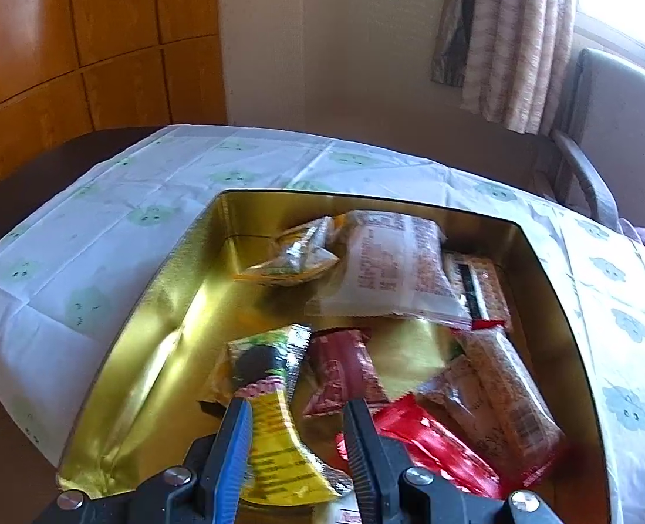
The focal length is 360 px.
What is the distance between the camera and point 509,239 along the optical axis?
0.300 metres

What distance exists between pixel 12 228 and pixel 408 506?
59.2 centimetres

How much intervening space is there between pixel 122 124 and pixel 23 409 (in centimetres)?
123.1

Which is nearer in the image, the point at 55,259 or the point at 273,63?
the point at 55,259

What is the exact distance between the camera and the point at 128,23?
0.958m

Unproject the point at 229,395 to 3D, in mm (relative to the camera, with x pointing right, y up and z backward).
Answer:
(-50, -71, -181)

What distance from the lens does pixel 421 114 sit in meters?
1.327

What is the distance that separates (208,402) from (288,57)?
61.82 inches

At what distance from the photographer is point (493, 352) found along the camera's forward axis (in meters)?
0.201

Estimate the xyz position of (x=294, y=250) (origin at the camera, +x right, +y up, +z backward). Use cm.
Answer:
(-2.0, 0.8, -25.8)

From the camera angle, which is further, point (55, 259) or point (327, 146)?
point (327, 146)

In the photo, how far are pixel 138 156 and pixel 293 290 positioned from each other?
438 millimetres

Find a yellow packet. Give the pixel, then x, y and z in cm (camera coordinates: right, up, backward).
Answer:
[272, 428], at (-2.3, -7.8, -15.6)

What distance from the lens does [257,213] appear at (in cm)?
32.9

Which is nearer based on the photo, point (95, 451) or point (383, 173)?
point (95, 451)

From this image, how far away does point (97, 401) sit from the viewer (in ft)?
0.524

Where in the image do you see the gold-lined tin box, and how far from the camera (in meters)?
(127, 398), 0.190 meters

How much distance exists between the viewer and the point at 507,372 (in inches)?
7.40

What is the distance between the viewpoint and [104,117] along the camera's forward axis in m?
1.038
